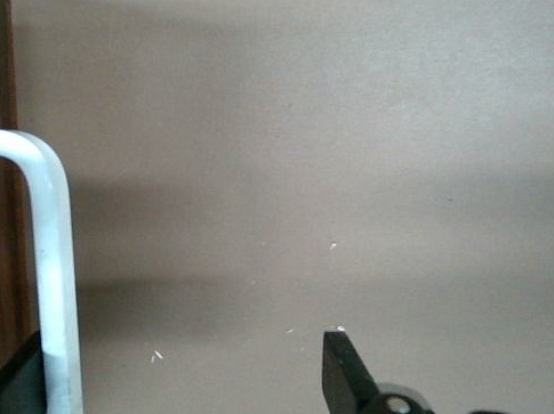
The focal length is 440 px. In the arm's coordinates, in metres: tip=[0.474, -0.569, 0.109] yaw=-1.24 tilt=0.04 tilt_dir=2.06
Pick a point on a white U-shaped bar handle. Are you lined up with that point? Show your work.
White U-shaped bar handle: pixel (54, 289)
Going straight down, the gripper lands at: (211, 269)
Gap right in the image ≈ -0.036 m
Gap up in the image ≈ 0.038 m, after correcting for the viewing angle (in raw pixels, the point is below the landing spot)
Image right, in the arm's axes = (cos(yaw), sin(yaw)) = (cos(-1.24), sin(-1.24)) = (0.325, -0.946)
Image up, in the arm's axes = (-sin(yaw), cos(yaw)) = (0.946, 0.325)
Move = gap right × image right + gap up × image up = -0.036 × (0.325, -0.946) + 0.038 × (0.946, 0.325) = (0.024, 0.046) m
Target = tip + move = (0.474, -0.569) + (0.024, 0.046) = (0.498, -0.523) m
Length of the move = √(0.024² + 0.046²) = 0.052 m
Lined up (within 0.02 m)? 0.052 ≥ 0.02, so no
